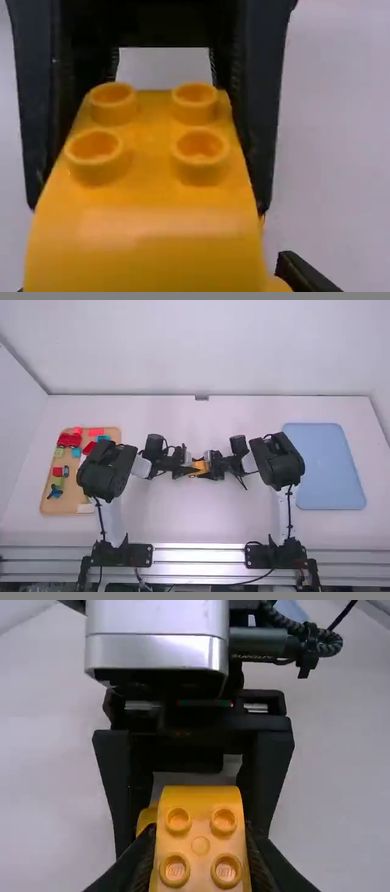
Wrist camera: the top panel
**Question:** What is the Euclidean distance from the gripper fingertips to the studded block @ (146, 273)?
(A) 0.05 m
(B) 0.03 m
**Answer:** (A)

